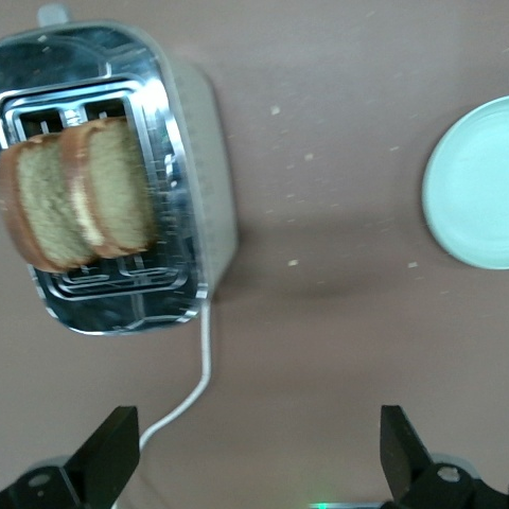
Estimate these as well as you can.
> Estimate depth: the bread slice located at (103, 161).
About 11.6 inches.
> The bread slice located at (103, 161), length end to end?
About 4.0 inches.
